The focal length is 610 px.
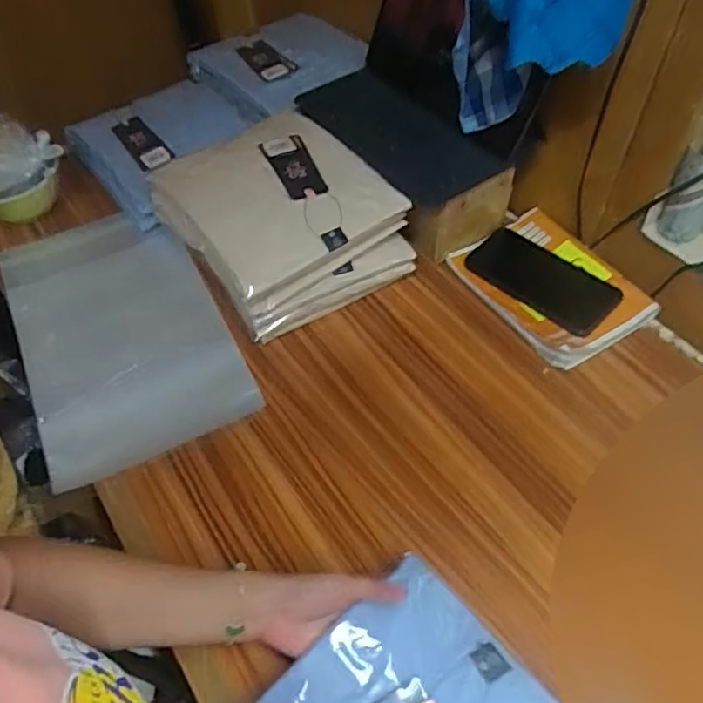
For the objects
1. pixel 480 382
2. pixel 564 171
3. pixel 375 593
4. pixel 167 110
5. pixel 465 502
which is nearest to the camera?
pixel 375 593

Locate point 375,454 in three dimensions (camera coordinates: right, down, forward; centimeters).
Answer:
(2.5, 10.6, 62.8)

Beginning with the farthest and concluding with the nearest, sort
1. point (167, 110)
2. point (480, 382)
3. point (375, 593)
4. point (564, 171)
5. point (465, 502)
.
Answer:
1. point (167, 110)
2. point (564, 171)
3. point (480, 382)
4. point (465, 502)
5. point (375, 593)

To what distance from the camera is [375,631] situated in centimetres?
48.8

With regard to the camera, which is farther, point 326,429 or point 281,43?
point 281,43

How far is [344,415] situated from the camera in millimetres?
659

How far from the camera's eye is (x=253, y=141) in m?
0.78

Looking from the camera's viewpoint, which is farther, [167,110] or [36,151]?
[167,110]

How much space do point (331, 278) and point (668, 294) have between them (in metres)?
0.38

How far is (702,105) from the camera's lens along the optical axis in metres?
0.59

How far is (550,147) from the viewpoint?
733 mm

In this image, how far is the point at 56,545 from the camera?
0.43 metres

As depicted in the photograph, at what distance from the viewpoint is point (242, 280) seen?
2.098ft

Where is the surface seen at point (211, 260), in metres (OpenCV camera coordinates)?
(-0.159, -0.103, 0.684)

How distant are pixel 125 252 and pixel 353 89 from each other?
0.38 m

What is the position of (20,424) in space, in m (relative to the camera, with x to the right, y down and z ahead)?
(-0.489, 0.108, 0.877)

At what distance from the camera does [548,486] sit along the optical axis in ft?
2.02

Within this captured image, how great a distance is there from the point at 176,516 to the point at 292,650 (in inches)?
7.25

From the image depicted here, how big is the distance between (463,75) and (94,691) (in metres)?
0.66

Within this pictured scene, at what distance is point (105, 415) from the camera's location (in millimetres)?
650

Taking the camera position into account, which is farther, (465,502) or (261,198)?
(261,198)

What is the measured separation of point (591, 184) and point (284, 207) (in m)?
0.37

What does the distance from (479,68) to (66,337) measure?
57.3cm
